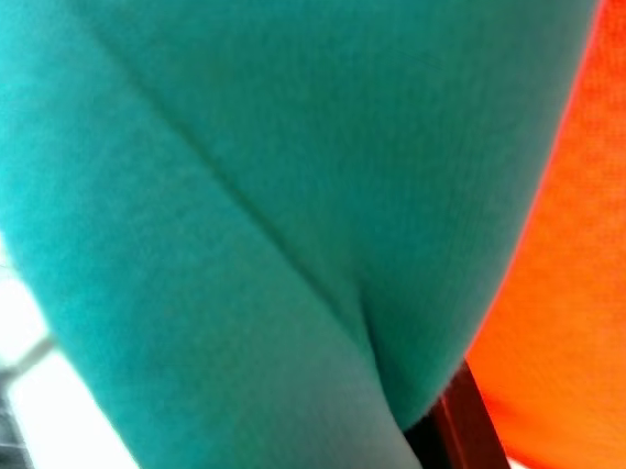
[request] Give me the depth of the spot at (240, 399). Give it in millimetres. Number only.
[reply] 51
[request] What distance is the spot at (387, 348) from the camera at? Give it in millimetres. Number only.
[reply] 61
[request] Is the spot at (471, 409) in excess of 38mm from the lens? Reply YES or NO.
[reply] YES.
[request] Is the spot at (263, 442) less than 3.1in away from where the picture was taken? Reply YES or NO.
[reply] YES.
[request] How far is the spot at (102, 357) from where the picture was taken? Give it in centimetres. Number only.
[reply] 6
